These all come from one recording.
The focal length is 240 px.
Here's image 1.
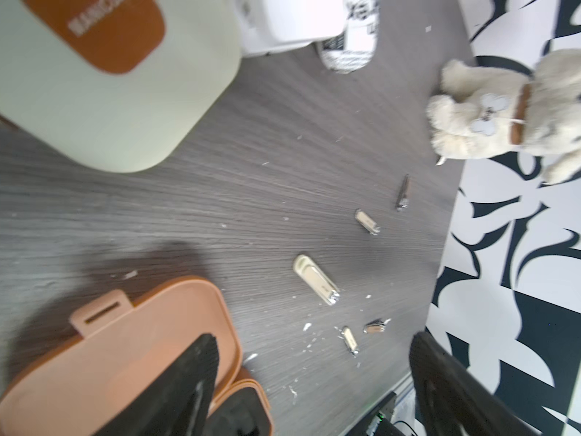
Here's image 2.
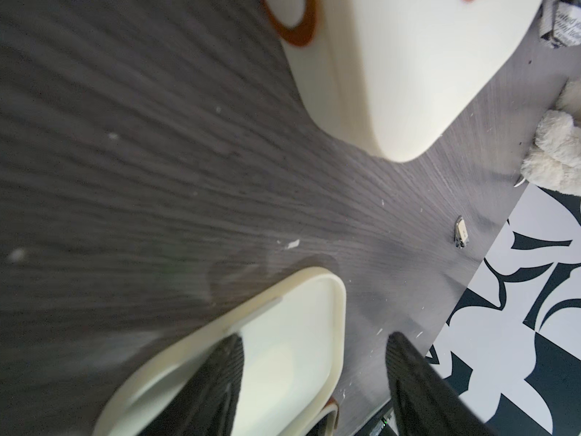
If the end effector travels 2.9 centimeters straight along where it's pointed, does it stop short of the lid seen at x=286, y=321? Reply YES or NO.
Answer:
NO
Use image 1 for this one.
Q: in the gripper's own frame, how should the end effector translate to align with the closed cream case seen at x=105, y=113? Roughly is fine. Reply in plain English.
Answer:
Move the gripper 9 centimeters to the left and 8 centimeters up.
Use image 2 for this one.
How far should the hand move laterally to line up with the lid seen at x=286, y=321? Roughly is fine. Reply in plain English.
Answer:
It comes to 1 centimeter to the left.
